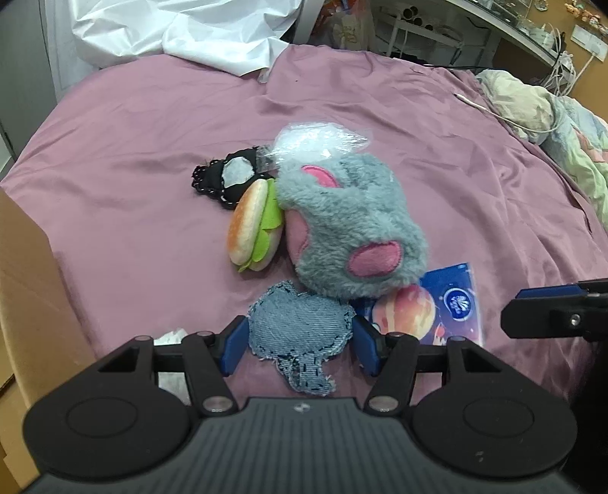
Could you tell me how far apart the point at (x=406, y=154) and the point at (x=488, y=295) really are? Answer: Roughly 158 mm
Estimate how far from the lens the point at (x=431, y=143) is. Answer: Roughly 282 mm
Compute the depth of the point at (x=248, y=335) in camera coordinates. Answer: Roughly 141 mm
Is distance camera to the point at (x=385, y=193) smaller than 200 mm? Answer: Yes
